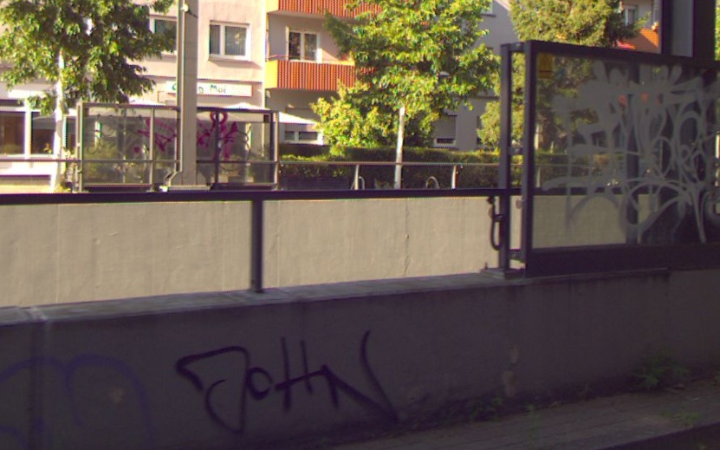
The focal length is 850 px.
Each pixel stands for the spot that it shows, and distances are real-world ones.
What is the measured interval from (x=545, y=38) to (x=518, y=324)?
3239 centimetres

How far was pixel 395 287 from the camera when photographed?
552 inches

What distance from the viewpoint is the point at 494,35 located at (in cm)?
4027

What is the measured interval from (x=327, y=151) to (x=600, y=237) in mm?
27558

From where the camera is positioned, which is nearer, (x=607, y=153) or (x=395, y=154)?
(x=607, y=153)

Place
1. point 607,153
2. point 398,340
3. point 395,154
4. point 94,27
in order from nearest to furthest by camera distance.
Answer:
1. point 398,340
2. point 607,153
3. point 94,27
4. point 395,154

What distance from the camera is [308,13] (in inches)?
1308

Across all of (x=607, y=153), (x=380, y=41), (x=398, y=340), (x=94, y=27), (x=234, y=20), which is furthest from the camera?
(x=234, y=20)

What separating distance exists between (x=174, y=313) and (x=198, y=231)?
1.14 meters

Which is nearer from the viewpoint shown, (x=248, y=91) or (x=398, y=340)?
(x=398, y=340)

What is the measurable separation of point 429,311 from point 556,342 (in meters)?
9.87

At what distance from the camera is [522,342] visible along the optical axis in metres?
4.52

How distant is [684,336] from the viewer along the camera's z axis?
527 centimetres

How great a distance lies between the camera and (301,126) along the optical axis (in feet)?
114

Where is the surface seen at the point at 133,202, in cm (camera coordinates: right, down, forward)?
(-321, -30, 1182)

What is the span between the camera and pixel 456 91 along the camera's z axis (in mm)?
24973

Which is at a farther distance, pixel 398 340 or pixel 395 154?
pixel 395 154

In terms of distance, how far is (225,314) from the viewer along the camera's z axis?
12343 millimetres

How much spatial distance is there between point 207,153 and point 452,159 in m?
27.7

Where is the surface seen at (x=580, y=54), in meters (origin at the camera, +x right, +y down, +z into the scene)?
(8.65, -6.49, 34.18)

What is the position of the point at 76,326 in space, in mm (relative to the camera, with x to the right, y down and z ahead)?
(-3732, 1276, 11054)

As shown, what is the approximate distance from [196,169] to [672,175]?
8294 mm

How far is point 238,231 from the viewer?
488 inches
